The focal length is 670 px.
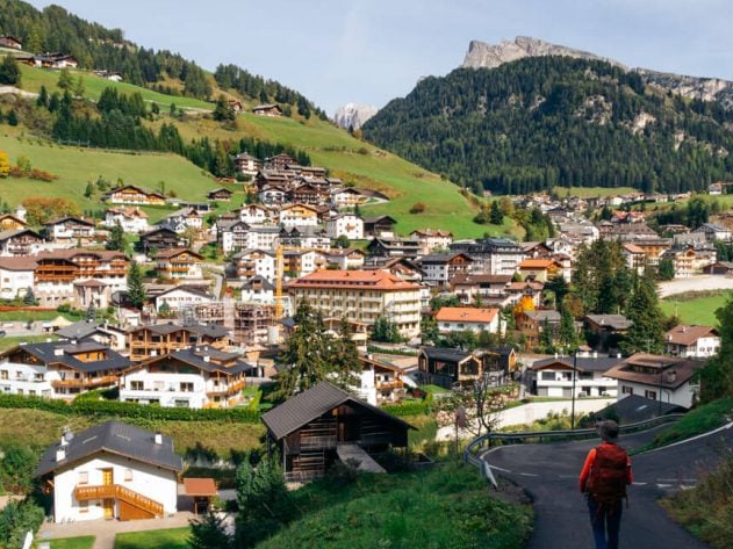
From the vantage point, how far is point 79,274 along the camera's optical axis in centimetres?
7162

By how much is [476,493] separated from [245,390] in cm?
4024

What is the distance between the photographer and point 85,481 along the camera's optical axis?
32.5m

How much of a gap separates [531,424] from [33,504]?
27.9 meters

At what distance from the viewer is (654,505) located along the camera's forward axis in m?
10.8

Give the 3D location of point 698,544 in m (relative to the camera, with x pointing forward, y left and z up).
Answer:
(7.75, -4.05, -3.30)

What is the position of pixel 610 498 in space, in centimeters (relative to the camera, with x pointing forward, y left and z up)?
(620, -235, -216)

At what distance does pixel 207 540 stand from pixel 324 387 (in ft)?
49.3

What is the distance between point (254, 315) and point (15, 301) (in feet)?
76.3

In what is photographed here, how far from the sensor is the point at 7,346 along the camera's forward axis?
52936mm

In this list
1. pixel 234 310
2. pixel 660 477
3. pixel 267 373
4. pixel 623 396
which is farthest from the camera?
pixel 234 310

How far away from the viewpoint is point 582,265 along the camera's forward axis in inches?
3071

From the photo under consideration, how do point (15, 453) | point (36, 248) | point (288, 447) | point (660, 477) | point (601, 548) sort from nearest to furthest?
point (601, 548) → point (660, 477) → point (288, 447) → point (15, 453) → point (36, 248)

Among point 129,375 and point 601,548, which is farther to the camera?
point 129,375

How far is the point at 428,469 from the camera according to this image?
70.1 feet

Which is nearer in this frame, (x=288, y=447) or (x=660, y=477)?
(x=660, y=477)

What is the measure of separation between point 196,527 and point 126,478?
1723 centimetres

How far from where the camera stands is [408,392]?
48629 millimetres

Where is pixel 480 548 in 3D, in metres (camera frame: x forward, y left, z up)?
(6.96, -1.22, -2.93)

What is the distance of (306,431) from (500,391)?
17115 mm

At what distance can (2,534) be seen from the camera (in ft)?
89.2

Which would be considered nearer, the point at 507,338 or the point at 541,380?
the point at 541,380

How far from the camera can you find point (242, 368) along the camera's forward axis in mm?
46875
